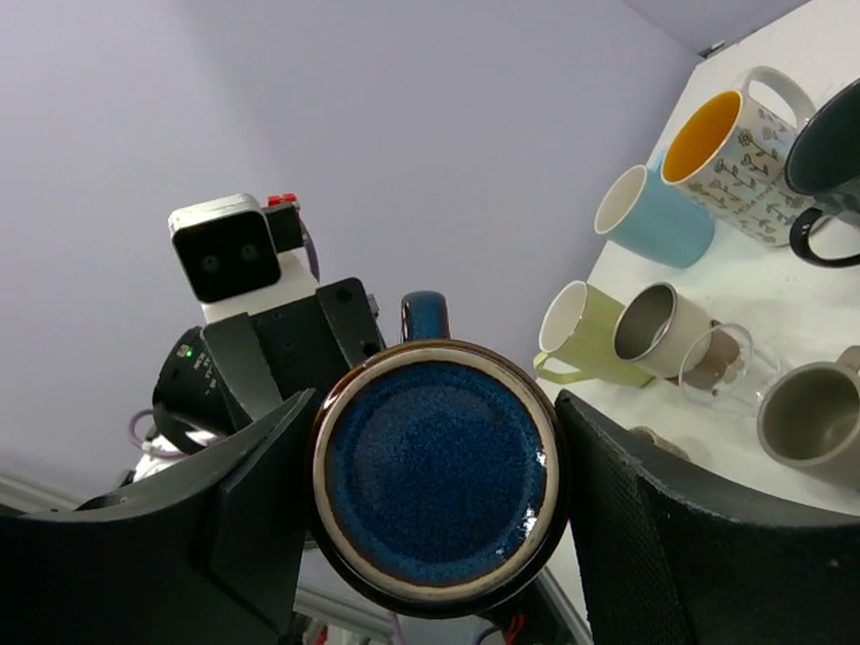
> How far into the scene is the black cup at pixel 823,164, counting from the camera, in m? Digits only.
0.363
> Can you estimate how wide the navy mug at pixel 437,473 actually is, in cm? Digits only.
5.8
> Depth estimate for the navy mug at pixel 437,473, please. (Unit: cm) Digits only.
11.2
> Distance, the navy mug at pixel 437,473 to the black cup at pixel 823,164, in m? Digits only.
0.394
